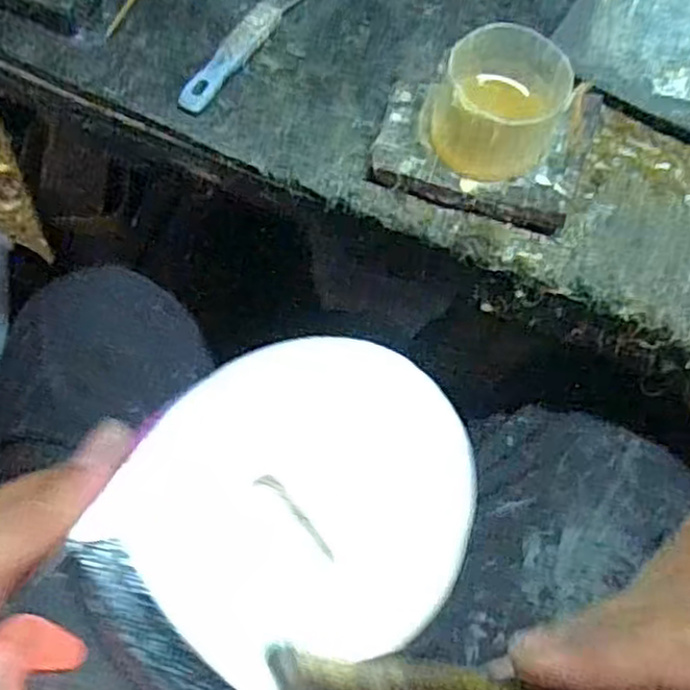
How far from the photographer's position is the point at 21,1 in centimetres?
46.2

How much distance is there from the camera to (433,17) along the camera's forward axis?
0.50 m

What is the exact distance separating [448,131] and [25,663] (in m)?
0.34

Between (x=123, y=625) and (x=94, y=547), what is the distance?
22 millimetres

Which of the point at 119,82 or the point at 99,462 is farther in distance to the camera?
the point at 119,82

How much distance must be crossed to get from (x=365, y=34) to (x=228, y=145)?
0.12m

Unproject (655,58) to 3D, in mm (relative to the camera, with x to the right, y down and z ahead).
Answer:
(183, -169, 465)

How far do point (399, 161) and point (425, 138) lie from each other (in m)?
0.02

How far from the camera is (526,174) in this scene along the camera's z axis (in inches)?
17.31

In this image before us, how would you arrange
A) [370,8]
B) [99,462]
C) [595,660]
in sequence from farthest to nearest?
[370,8], [99,462], [595,660]

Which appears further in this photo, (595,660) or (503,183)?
(503,183)

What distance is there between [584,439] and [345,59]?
0.30m

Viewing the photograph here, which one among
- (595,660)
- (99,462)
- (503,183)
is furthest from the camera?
(503,183)

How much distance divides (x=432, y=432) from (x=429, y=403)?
0.42 inches

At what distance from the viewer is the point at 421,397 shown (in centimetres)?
27.0

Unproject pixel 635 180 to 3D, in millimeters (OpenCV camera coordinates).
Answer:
(170, -95, 454)

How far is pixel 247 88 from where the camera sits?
0.46 metres

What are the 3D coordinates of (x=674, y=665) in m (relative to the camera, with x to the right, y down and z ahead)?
(0.055, 0.054, 0.125)

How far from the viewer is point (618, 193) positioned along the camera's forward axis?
450 mm

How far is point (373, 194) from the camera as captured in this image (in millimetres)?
446

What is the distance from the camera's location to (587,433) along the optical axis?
0.52 m

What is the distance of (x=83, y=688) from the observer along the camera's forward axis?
0.579ft
